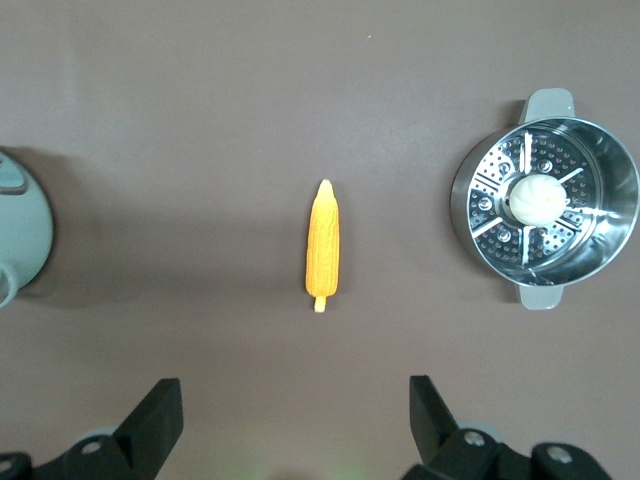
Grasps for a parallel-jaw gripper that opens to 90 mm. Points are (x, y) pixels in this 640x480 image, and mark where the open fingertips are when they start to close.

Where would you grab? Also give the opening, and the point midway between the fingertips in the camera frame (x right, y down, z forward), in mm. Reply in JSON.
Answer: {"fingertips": [[301, 246], [345, 249]], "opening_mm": 68, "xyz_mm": [1, 9, 603]}

